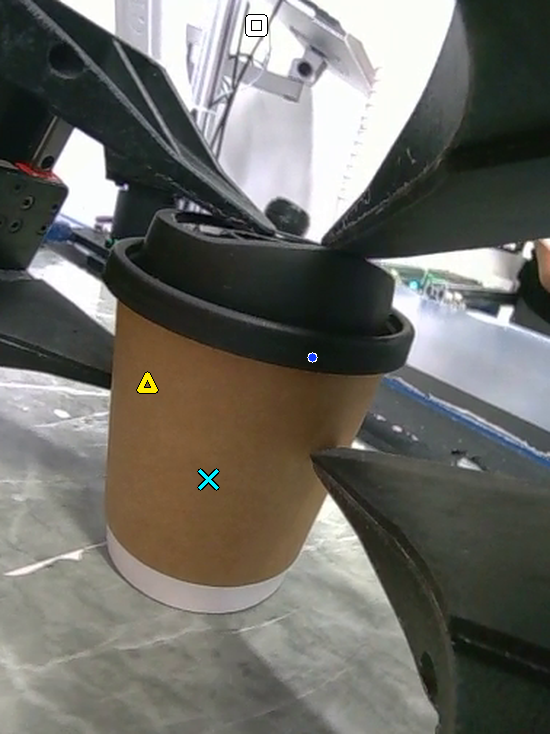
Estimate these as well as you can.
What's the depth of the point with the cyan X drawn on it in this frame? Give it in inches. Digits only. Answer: 5.6
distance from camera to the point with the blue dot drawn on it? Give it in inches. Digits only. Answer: 4.9
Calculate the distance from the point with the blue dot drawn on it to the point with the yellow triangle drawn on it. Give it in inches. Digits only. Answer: 1.6
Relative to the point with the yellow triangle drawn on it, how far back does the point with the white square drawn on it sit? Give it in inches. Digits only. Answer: 27.9
